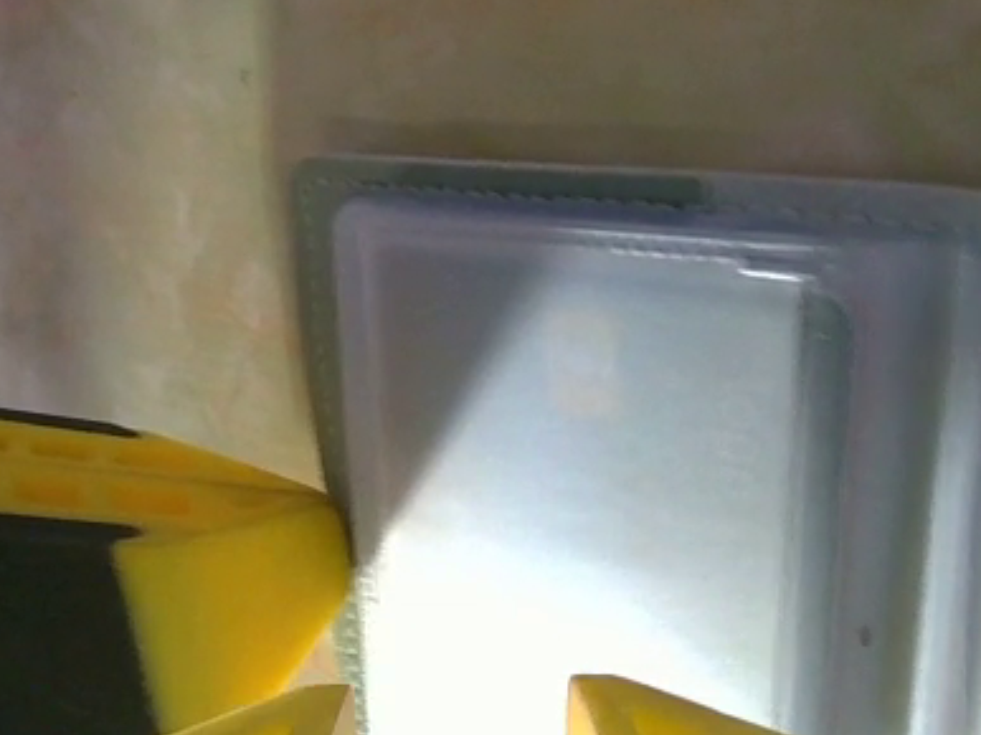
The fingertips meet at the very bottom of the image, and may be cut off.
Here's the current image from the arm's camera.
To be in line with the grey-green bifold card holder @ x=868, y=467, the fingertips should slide 3 centimetres right.
